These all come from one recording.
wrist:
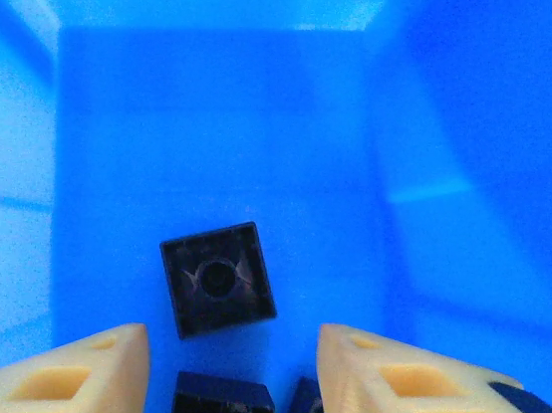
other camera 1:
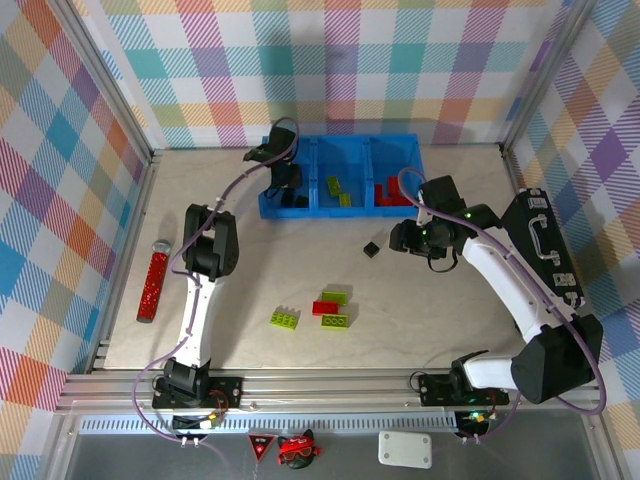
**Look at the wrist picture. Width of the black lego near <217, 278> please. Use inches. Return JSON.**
{"result_in": 1.3}

